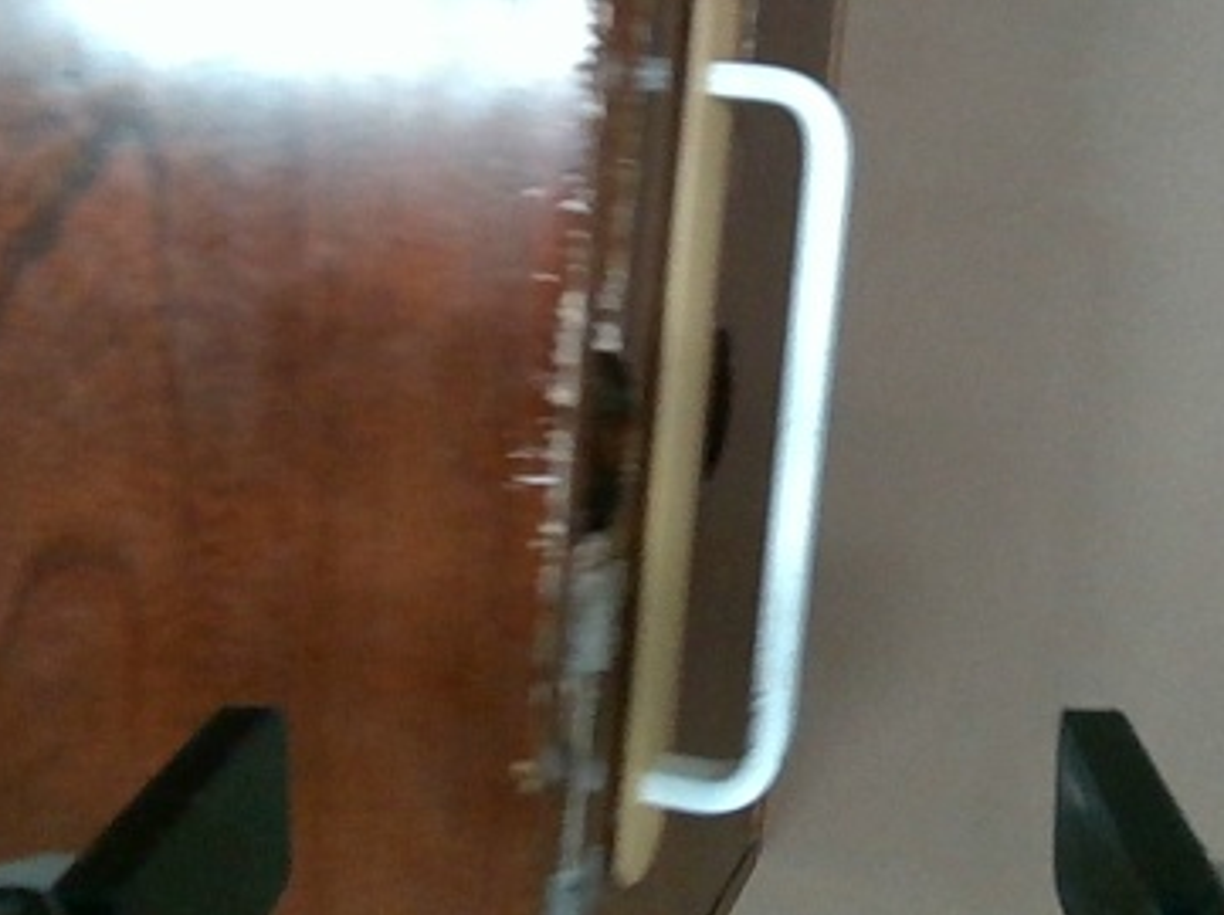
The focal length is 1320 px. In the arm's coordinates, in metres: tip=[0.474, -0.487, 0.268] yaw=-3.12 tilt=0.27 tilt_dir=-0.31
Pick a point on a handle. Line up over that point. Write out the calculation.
Handle: pixel (686, 784)
Spot straight below the gripper: (942, 467)
Gap right in the picture ≈ -0.035 m
Gap up in the picture ≈ -0.045 m
Picture right, in the arm's axes = (cos(yaw), sin(yaw)) = (cos(-3.12), sin(-3.12)) = (-1.000, -0.022)
Picture up, in the arm's axes = (-sin(yaw), cos(yaw)) = (0.022, -1.000)
Move = gap right × picture right + gap up × picture up = -0.035 × (-1.000, -0.022) + (-0.045) × (0.022, -1.000) = (0.034, 0.046) m
New position = tip + move = (0.474, -0.487) + (0.034, 0.046) = (0.508, -0.441) m
Length of the move = √(0.034² + 0.046²) = 0.057 m
Lined up already (within 0.02 m)? 0.057 ≥ 0.02, so no
